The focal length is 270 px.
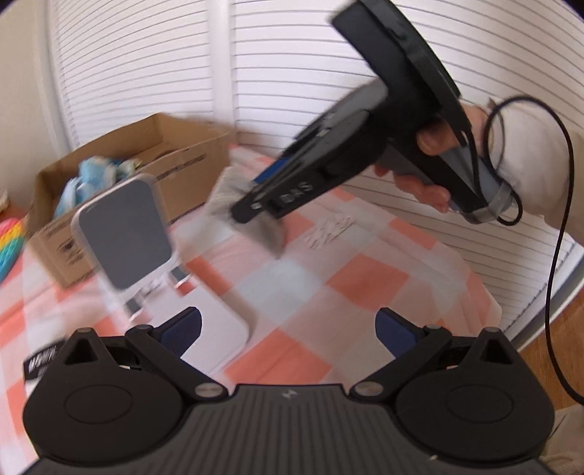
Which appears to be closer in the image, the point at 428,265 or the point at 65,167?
the point at 428,265

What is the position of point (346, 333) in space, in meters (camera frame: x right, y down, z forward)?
(0.044, 0.065, 0.194)

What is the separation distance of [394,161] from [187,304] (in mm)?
193

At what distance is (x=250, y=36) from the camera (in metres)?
0.34

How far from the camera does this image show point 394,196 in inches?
17.85

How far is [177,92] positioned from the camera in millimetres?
492

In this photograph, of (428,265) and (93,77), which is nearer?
(428,265)

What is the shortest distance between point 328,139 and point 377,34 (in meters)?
0.07

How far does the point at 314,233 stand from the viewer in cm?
27.8

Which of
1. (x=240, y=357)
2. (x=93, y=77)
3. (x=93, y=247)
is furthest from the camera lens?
(x=93, y=77)

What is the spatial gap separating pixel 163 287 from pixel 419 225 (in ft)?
1.46

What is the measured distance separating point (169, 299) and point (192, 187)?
0.442ft

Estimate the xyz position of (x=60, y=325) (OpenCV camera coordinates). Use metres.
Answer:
(-0.226, 0.078, 0.190)

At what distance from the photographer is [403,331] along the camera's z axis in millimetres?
103

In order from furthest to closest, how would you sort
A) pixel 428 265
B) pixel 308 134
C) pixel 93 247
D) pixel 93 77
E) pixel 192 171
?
1. pixel 93 77
2. pixel 192 171
3. pixel 428 265
4. pixel 308 134
5. pixel 93 247

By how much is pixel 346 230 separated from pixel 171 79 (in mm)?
506

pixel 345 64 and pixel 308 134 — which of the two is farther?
pixel 345 64

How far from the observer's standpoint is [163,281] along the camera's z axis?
216mm

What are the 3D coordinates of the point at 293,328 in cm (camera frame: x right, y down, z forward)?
(0.4, 6.3, 20.2)

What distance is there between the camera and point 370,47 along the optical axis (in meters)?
0.10

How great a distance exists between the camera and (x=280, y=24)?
1.041 ft

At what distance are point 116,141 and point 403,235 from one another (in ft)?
1.56

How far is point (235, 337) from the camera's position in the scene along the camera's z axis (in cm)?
19.3
